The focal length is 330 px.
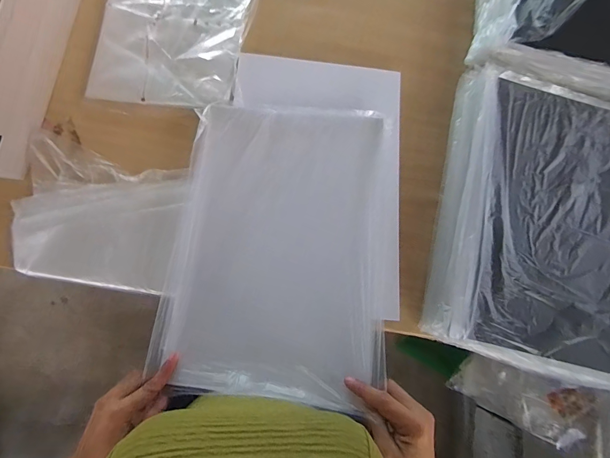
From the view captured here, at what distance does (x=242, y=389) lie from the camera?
38.2cm

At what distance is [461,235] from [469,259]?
0.108 ft

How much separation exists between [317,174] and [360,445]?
1.016 feet

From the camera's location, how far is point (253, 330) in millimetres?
409

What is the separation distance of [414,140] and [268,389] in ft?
1.379

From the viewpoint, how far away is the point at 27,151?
466mm

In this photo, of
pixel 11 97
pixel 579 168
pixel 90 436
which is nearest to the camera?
pixel 90 436

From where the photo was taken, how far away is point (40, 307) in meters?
1.310

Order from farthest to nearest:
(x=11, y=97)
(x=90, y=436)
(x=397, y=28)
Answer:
(x=397, y=28), (x=11, y=97), (x=90, y=436)

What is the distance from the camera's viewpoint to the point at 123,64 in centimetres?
50.1

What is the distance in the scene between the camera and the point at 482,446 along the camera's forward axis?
1.156 meters

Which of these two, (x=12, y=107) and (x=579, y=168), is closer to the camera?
(x=12, y=107)

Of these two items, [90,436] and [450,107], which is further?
[450,107]

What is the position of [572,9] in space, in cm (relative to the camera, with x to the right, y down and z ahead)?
(38.1, -31.3, 47.3)

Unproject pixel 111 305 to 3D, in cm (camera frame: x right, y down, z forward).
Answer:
(-81.1, 32.1, 139.0)

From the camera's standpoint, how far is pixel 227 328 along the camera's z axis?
41.3 centimetres

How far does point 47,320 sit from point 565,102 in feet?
5.634

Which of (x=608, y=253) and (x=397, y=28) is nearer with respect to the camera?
(x=608, y=253)

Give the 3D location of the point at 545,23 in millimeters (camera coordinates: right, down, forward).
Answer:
(361, -308, 498)

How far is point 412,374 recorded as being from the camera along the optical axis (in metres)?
1.200

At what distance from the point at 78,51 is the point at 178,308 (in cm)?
45.0

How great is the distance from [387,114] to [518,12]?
262 millimetres

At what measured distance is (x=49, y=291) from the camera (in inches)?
51.33
